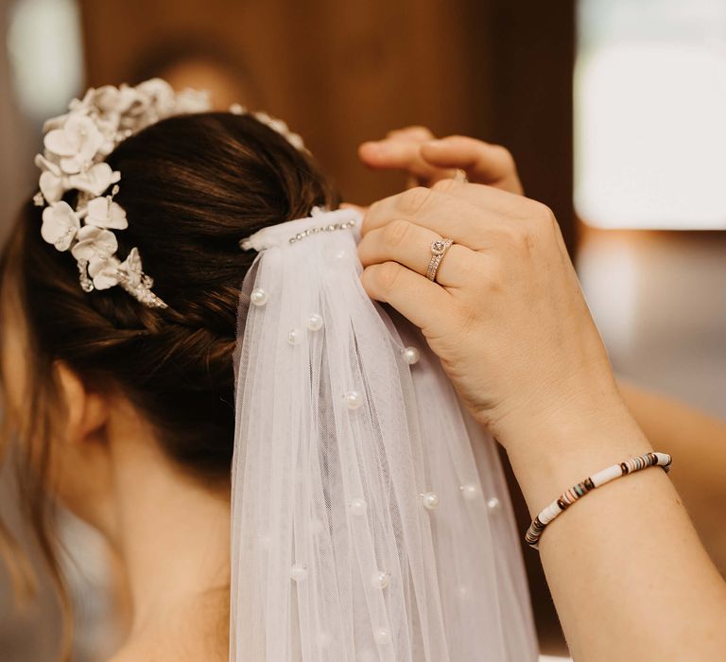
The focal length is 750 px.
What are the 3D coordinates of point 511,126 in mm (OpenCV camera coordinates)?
(540, -742, 2707)

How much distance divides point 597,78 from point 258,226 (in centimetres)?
240

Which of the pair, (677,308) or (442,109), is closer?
(442,109)

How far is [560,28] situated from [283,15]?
1.00 m

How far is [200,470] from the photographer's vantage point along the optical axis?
917 mm

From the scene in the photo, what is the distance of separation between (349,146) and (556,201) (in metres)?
0.83

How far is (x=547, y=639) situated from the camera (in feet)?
7.62

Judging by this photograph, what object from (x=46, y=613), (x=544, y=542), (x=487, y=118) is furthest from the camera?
(x=487, y=118)

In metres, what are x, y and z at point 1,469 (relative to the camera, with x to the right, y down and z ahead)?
(-0.97, 0.37, 2.01)

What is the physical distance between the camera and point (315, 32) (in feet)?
8.45

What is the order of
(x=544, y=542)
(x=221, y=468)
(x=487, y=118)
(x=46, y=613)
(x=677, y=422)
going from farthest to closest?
(x=487, y=118) → (x=46, y=613) → (x=677, y=422) → (x=221, y=468) → (x=544, y=542)

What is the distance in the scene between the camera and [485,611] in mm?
865

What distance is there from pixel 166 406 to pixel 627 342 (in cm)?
256

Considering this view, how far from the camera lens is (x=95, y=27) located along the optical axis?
2.62 m

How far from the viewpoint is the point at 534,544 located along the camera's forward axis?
2.45 feet

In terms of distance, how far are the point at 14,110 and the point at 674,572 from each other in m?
2.63

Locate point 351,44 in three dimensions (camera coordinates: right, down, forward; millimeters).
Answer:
(-41, -987, 2576)

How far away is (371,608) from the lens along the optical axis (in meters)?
0.74

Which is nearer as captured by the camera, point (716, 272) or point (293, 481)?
point (293, 481)

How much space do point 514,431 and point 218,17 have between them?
229 cm

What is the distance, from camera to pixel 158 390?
87cm

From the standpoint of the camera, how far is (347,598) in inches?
29.4
